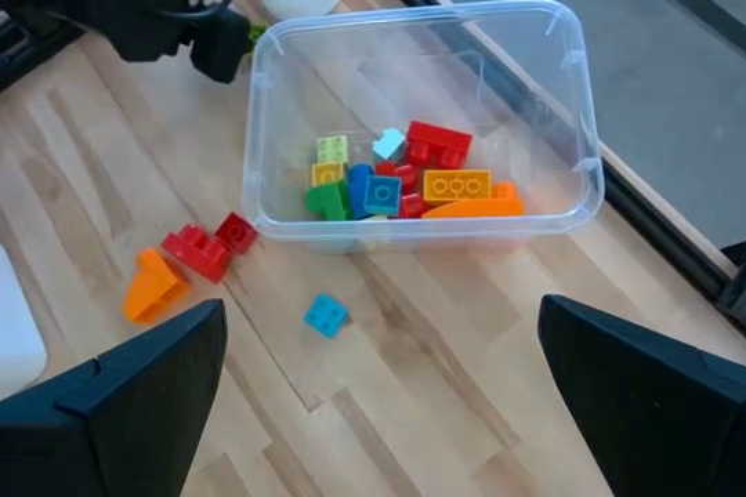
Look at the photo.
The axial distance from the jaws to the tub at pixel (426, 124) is 0.376 metres.
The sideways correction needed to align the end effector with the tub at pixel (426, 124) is 0.065 metres right.
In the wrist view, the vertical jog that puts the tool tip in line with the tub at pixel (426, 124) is 0.013 metres up.
